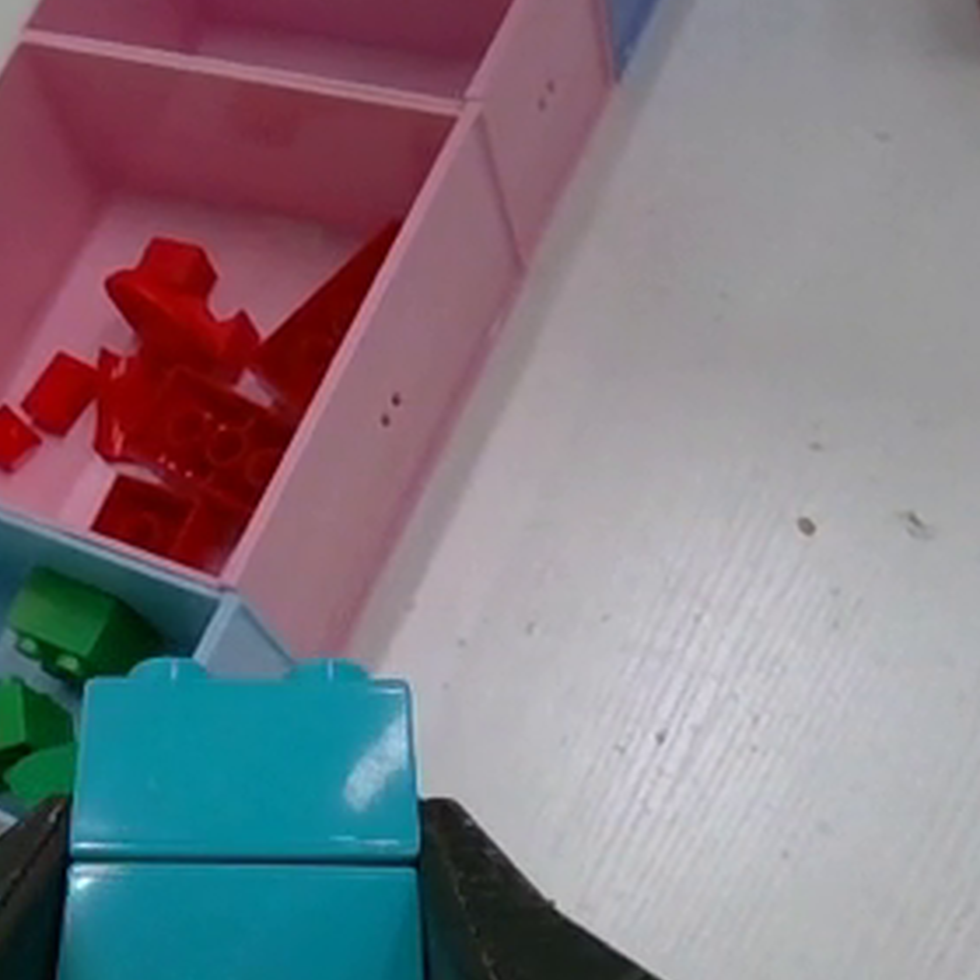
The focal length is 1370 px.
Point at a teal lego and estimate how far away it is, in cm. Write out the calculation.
Position in the image: (201, 771)
Endpoints: (86, 758), (415, 765)
Size in pixels = √((415 - 86)² + (765 - 758)²) = 329 px
Physical size ≈ 3.0 cm
Distance = focal length × physical size / size in pixels = 1370 × 3.0 / 329 = 12.5 cm
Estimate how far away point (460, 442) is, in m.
0.415
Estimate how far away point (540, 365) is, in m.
0.415
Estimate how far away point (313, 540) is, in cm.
36.3
